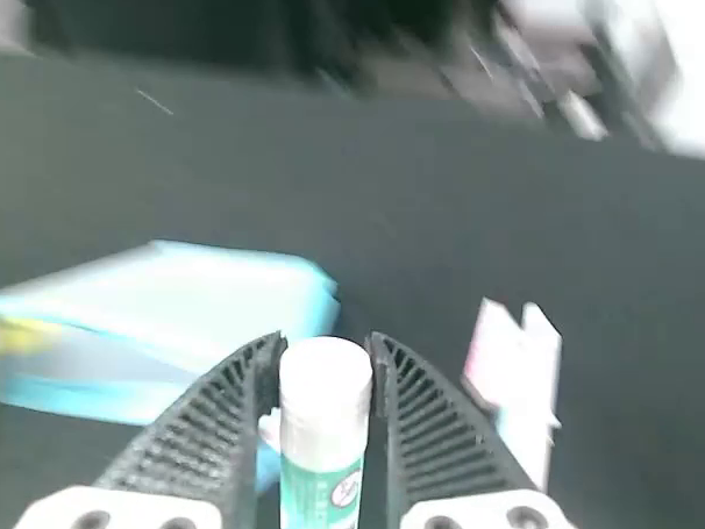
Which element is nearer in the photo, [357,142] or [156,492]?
[156,492]

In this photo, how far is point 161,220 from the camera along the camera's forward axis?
42.8 centimetres

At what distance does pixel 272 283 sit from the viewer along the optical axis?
0.37 metres

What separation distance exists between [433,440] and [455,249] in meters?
0.32

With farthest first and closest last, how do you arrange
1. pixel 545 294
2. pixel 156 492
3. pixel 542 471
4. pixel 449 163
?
pixel 449 163 > pixel 545 294 > pixel 542 471 > pixel 156 492

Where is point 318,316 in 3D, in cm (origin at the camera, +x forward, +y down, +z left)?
(35.4, 3.5, 2.3)

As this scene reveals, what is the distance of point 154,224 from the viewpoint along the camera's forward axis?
42.5cm

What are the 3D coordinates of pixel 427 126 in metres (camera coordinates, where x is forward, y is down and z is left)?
(0.478, -0.126, -0.068)

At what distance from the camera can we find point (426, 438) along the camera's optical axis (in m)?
0.09

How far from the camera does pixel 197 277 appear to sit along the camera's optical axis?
0.37 metres

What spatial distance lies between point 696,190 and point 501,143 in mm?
158

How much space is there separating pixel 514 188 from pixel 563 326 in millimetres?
126

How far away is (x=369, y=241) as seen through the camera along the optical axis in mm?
410

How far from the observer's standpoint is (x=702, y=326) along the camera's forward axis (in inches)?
14.32

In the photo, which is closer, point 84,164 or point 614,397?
point 614,397

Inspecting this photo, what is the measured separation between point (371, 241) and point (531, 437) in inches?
7.01

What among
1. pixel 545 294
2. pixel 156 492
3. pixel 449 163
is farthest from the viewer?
pixel 449 163

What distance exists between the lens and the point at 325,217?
0.42m

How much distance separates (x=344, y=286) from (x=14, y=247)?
0.26 meters

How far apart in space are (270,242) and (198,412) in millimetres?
320

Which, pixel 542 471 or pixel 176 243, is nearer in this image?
pixel 542 471

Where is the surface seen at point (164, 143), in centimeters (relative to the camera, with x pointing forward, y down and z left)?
(47.7, -10.9, 17.0)

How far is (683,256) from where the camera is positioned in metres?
0.40
